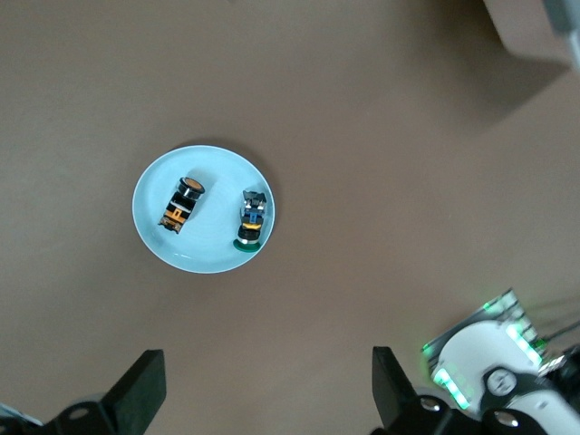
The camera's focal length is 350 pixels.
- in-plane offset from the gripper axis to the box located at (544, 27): Right: 24.9 centimeters / up: 23.1 centimeters.
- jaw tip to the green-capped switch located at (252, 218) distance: 30.6 centimeters.
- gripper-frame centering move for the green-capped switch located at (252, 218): Left: 4.3 centimeters / up: 3.9 centimeters.
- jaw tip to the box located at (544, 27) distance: 38.8 centimeters.
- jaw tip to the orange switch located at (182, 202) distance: 31.6 centimeters.
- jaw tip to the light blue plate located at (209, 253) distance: 36.3 centimeters.
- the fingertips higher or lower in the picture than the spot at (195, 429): Higher.
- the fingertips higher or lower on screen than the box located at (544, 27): Lower.
